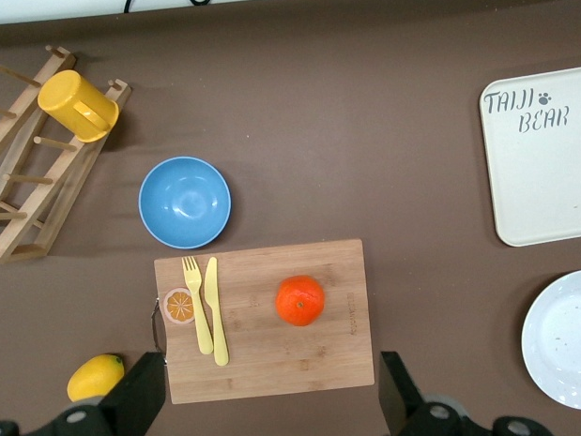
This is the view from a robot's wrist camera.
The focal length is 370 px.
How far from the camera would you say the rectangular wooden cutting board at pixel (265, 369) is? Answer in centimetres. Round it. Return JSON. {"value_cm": 58}
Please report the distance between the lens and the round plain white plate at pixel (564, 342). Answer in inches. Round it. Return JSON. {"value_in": 23}
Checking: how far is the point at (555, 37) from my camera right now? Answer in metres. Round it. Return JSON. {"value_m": 0.57}
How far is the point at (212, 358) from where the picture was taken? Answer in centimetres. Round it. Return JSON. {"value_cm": 58}
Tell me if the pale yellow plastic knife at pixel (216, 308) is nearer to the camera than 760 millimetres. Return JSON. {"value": true}
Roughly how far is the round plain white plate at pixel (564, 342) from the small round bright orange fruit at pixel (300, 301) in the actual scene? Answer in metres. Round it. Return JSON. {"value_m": 0.45}
